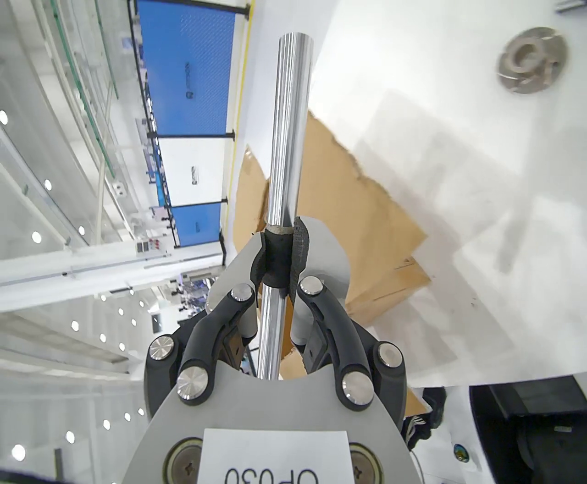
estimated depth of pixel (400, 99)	29.2 centimeters
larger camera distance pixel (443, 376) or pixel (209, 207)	pixel (209, 207)
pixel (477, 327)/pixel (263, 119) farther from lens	pixel (263, 119)
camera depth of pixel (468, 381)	26.1 centimeters
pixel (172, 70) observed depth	231.3 centimeters
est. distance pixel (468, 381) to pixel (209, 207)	432.1 centimeters
